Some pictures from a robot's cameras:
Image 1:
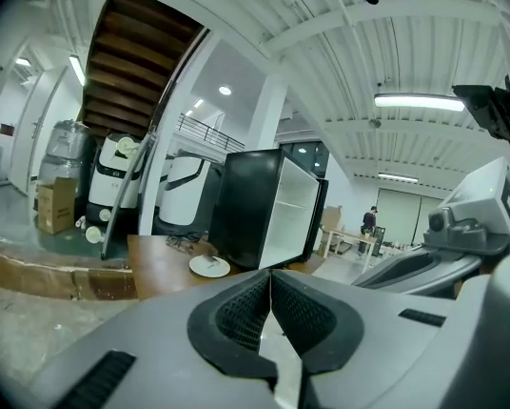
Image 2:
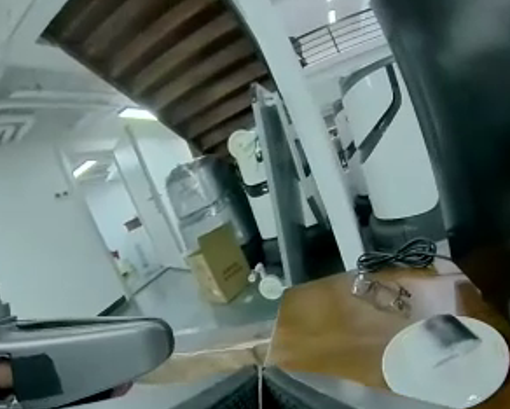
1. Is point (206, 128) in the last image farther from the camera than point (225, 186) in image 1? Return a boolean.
True
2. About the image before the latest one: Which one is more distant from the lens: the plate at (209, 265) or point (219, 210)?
point (219, 210)
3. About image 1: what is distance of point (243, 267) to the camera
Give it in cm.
61.7
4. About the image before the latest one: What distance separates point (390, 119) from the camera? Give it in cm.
184.5
